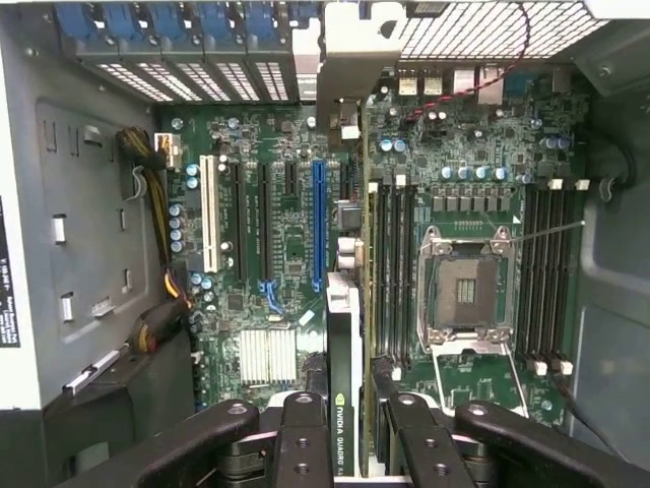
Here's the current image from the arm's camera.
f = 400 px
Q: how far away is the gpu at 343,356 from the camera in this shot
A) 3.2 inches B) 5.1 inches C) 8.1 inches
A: B)
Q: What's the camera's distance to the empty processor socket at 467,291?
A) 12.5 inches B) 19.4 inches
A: A)
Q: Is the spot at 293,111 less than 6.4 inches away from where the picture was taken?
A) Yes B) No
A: B)
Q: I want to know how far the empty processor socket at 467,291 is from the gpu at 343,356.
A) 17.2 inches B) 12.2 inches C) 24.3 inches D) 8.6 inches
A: D)
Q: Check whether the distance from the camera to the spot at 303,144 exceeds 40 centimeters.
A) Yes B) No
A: B)
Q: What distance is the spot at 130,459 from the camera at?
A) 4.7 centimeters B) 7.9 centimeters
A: B)
